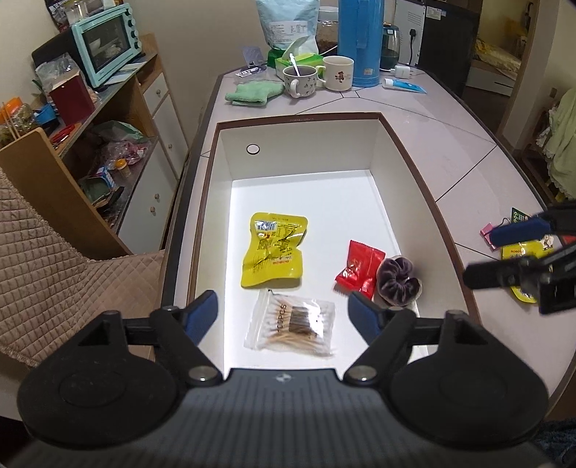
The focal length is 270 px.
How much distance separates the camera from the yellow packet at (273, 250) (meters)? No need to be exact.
Roughly 0.35 meters

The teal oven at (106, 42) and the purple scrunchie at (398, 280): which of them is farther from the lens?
The teal oven

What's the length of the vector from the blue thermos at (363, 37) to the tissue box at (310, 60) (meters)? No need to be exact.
Roughly 0.17 meters

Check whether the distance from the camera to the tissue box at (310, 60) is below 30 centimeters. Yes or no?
No

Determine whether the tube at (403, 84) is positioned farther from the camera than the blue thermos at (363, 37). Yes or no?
Yes

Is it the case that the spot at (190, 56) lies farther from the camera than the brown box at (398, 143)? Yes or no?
Yes

